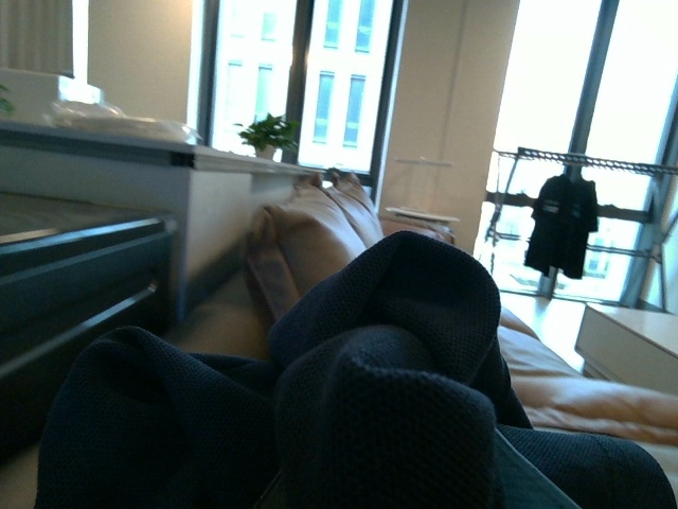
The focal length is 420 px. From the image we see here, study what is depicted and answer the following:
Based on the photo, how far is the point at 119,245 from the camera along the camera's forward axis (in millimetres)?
503

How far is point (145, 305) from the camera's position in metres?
0.573

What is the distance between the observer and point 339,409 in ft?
0.197

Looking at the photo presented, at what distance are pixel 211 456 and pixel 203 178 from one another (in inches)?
27.97

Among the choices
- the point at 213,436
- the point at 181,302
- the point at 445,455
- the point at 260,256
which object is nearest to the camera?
the point at 445,455

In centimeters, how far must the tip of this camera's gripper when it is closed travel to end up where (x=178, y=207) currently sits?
66.2

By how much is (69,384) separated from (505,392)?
9.9cm

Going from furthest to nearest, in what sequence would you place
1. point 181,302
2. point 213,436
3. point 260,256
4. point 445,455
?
point 181,302 → point 260,256 → point 213,436 → point 445,455

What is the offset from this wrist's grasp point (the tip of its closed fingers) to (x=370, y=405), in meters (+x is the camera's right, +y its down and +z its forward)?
(-0.003, -0.002, -0.040)

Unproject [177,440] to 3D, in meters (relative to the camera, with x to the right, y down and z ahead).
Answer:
(-0.034, 0.038, 0.088)

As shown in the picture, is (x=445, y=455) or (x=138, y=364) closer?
(x=445, y=455)

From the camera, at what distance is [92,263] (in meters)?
0.445

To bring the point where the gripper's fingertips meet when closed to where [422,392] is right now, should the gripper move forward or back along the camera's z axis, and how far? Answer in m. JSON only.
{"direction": "back", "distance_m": 0.039}

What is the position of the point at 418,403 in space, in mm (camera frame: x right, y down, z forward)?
(11, 21, 61)

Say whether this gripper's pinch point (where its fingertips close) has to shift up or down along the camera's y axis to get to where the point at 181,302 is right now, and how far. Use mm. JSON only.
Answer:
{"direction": "down", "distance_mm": 46}

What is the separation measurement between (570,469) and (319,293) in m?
0.066

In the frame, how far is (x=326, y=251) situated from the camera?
0.553m

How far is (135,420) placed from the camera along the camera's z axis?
0.087 m

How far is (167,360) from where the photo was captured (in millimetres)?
91

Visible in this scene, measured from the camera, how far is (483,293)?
0.282ft

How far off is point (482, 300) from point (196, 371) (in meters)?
0.062

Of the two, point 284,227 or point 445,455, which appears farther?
point 284,227

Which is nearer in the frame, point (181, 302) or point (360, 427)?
point (360, 427)

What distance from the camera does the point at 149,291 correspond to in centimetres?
58.5

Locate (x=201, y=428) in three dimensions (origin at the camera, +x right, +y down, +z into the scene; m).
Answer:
(-0.027, 0.033, 0.082)

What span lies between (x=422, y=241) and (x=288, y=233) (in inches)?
18.44
